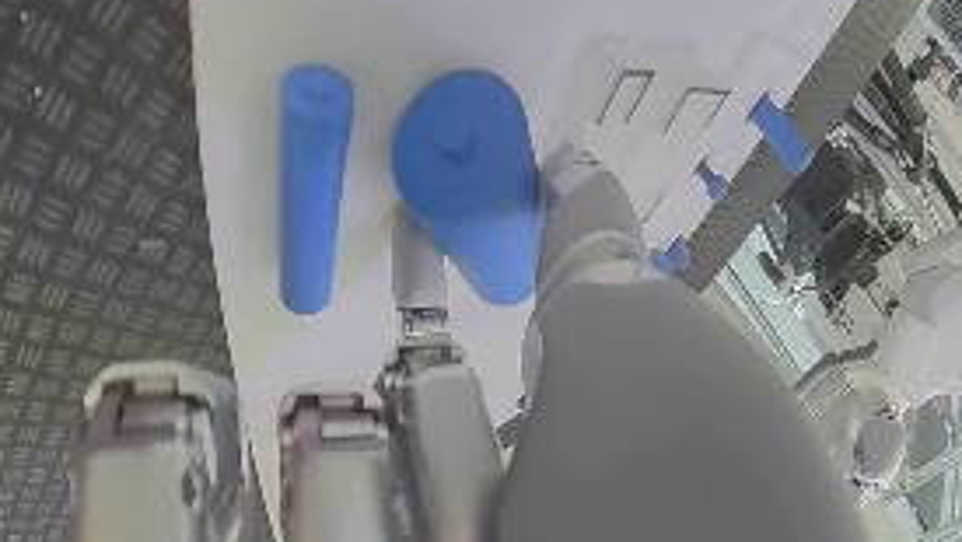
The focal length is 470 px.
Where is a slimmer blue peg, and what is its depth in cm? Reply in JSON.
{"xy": [316, 183], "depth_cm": 8.5}
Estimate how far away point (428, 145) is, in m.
0.110
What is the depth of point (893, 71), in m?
0.565
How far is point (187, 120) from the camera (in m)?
0.075
